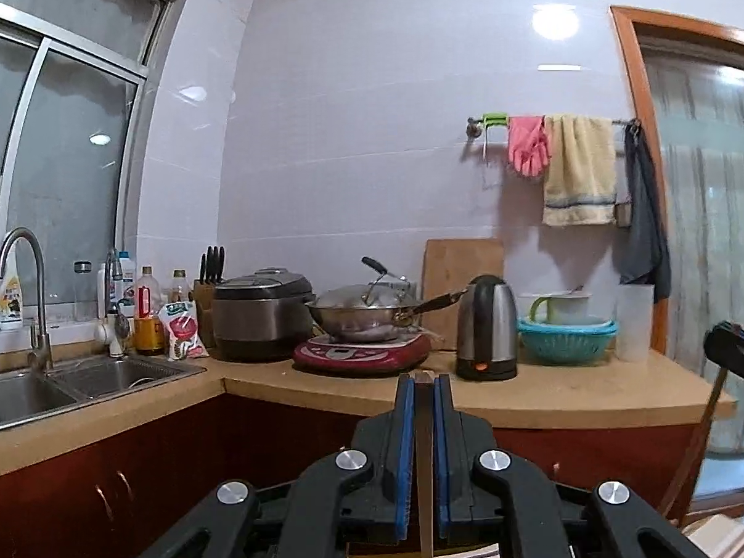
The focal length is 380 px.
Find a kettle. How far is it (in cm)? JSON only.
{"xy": [487, 307], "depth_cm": 80.2}
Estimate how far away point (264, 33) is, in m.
1.420
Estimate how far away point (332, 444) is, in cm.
74.3
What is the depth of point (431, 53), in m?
1.235
